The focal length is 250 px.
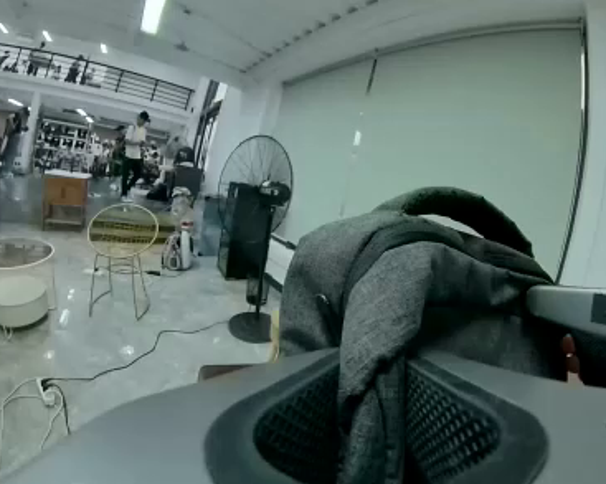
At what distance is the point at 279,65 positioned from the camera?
3.270m

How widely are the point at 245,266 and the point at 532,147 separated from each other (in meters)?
3.228

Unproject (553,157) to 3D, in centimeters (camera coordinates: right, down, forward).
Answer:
(151.8, -52.7, 99.4)

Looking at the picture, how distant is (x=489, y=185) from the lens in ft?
4.428

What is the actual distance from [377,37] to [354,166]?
1.401 metres

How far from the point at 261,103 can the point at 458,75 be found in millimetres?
3098

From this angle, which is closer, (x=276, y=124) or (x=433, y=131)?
(x=433, y=131)

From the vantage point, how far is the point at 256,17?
256.3 centimetres

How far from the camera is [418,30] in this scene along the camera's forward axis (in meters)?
1.701

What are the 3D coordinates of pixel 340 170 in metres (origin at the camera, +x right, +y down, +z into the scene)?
(0.381, -0.752, 2.561)

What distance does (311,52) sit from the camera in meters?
2.719

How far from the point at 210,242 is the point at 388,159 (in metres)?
2.894

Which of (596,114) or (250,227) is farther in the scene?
(250,227)

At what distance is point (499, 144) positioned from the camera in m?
1.284

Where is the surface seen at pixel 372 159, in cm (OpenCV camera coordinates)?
(63.1, -78.7, 221.9)

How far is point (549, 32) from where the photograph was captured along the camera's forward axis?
0.874 m

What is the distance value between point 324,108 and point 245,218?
165.3 cm

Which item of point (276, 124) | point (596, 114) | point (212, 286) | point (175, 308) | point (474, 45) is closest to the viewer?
point (596, 114)

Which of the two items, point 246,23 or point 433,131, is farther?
point 246,23

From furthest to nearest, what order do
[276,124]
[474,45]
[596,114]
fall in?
[276,124] → [474,45] → [596,114]

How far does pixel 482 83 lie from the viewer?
135.0cm

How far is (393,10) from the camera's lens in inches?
66.39

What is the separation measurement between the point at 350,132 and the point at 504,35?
1.716 meters
